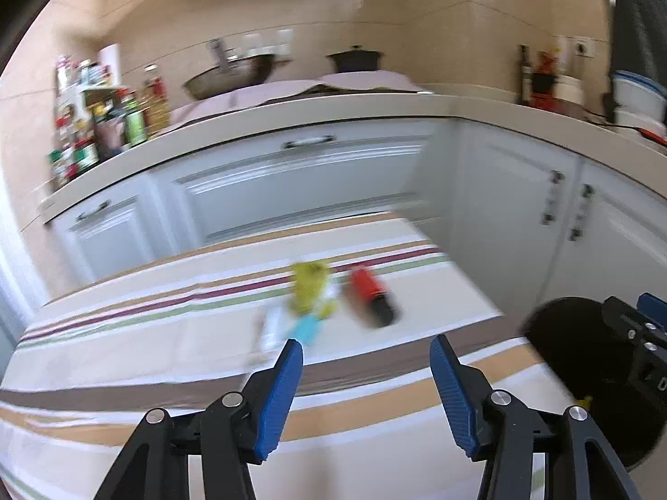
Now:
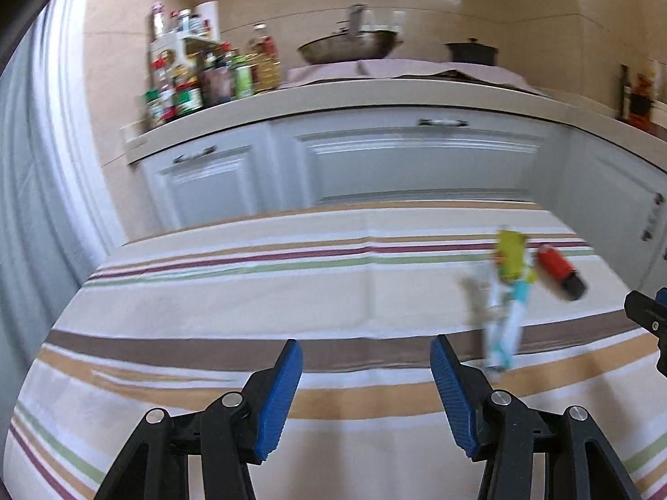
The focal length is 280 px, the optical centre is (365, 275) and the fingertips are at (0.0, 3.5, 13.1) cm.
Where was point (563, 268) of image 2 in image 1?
[370, 292]
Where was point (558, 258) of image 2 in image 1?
[367, 280]
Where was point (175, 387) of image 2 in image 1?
[81, 426]
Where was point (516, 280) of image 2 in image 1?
[307, 314]
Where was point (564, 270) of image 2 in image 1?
[370, 294]
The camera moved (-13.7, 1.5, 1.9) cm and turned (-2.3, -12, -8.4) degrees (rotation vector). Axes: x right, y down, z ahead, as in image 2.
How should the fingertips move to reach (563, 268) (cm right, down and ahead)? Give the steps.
In image 1: (370, 292)
Lens distortion: too large to triangulate
Estimated depth: about 22.0 cm
Right of the camera: about 19.1 cm
Down from the camera: about -0.7 cm
From the fingertips = (right, down, depth) - fingertips = (19.1, -0.7, 22.0) - (0.0, 3.5, 13.1) = (19.1, -4.2, 8.9) cm
Between the fingers? no
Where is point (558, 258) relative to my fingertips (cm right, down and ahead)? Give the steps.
In image 1: (367, 280)
Lens distortion: too large to triangulate
Estimated depth: about 23.0 cm
Right of the camera: about 19.1 cm
Down from the camera: about -1.7 cm
From the fingertips = (right, down, depth) - fingertips = (19.1, -1.7, 23.0) - (0.0, 3.5, 13.1) = (19.1, -5.2, 9.9) cm
Between the fingers? no
